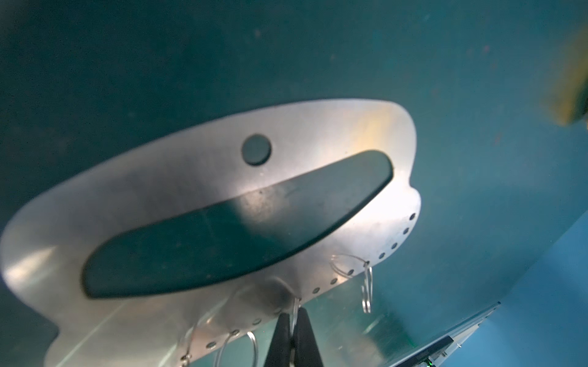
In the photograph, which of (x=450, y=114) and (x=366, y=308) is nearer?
(x=450, y=114)

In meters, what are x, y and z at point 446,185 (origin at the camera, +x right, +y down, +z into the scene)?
(0.082, -0.009, 0.107)

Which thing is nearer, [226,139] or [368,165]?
[226,139]

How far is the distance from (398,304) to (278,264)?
0.14m

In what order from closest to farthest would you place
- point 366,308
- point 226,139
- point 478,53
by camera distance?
point 226,139
point 478,53
point 366,308

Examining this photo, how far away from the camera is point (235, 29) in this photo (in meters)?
0.04

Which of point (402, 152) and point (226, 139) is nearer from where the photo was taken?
point (226, 139)

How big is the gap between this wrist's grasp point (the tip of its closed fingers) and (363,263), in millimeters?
51

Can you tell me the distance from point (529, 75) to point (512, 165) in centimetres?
6.0

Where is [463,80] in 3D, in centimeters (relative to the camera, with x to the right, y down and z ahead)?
(6.3, -4.2, 7.4)

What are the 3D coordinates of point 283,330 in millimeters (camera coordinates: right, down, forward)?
(-2, 45, 80)

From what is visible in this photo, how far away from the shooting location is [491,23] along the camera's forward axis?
0.219ft

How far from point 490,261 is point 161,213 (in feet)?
1.06

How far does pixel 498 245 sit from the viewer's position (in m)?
0.21

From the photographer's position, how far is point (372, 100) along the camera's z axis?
0.206 feet

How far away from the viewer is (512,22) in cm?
7.0

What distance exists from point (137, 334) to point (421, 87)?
12.6cm

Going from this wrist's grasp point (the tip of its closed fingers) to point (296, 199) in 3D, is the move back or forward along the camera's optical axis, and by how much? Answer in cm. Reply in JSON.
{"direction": "back", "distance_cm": 2.4}

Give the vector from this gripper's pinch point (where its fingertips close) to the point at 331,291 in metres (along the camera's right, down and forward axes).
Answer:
(0.024, -0.006, 0.021)

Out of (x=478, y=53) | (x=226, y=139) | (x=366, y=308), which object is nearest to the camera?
(x=226, y=139)

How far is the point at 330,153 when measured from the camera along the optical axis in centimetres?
6.6

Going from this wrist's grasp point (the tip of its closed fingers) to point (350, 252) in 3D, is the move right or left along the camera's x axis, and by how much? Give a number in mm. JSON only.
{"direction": "right", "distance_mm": 31}

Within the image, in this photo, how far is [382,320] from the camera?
0.18 m

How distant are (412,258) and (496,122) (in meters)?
0.08

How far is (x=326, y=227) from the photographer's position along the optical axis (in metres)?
0.09

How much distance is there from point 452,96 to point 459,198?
0.225 feet

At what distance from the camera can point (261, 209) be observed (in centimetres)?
6.6
